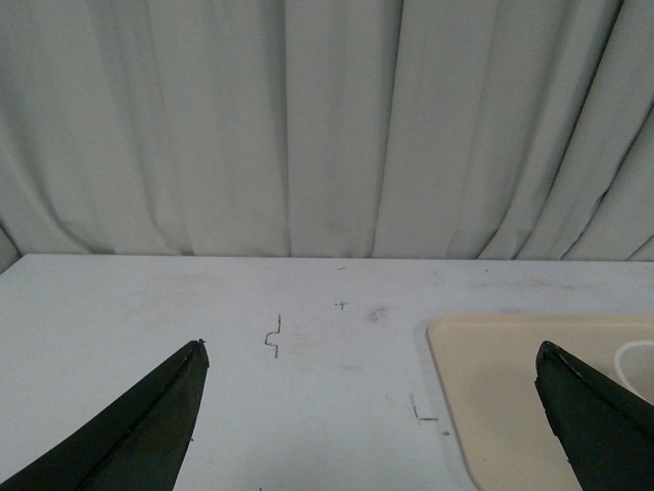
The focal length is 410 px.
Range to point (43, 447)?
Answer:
0.343 m
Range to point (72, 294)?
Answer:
0.525 m
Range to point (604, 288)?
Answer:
0.558 m
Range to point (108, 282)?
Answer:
0.549 m
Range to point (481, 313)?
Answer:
0.508 m
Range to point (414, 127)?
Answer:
0.470 m
